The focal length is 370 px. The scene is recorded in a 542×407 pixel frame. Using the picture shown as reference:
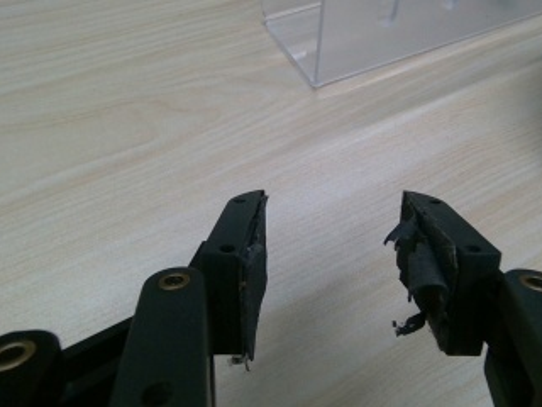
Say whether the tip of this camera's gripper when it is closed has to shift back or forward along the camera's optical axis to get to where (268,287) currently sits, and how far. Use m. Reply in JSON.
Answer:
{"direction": "forward", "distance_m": 0.026}

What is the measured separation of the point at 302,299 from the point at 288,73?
0.12 meters

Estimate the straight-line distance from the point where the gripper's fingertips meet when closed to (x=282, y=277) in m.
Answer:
0.04

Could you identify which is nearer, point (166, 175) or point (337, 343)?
point (337, 343)

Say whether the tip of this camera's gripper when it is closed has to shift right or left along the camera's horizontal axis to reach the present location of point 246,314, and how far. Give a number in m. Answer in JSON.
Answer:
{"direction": "left", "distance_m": 0.025}

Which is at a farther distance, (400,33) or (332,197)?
(400,33)

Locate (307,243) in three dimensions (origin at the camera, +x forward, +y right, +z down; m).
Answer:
(0.147, 0.015, 0.016)

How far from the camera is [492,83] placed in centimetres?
19.2

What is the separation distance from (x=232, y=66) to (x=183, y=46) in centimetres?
3.3

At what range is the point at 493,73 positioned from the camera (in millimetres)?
196

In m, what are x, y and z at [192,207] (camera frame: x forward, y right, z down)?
(0.158, -0.033, 0.002)

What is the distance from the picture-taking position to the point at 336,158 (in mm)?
169

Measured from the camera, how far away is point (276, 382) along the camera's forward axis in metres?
0.12

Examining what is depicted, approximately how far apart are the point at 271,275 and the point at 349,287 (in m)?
0.03

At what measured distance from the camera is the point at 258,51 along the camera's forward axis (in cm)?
20.9

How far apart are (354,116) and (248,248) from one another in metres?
0.12

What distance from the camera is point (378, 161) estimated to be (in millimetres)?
167

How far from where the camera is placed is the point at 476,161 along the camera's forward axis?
165 millimetres

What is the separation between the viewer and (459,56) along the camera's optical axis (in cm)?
20.3

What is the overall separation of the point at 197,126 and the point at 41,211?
0.245 feet

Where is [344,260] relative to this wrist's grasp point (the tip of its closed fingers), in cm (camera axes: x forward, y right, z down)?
(3.1, 0.9, 1.5)

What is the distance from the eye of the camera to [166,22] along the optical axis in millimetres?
224

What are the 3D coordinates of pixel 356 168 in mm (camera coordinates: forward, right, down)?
(165, 39, -16)

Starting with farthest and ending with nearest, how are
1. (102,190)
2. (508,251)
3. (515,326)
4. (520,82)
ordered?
(520,82) → (102,190) → (508,251) → (515,326)

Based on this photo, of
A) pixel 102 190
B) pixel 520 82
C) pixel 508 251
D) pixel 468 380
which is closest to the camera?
pixel 468 380

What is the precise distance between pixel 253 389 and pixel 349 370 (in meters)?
0.03

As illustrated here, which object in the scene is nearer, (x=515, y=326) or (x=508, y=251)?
(x=515, y=326)
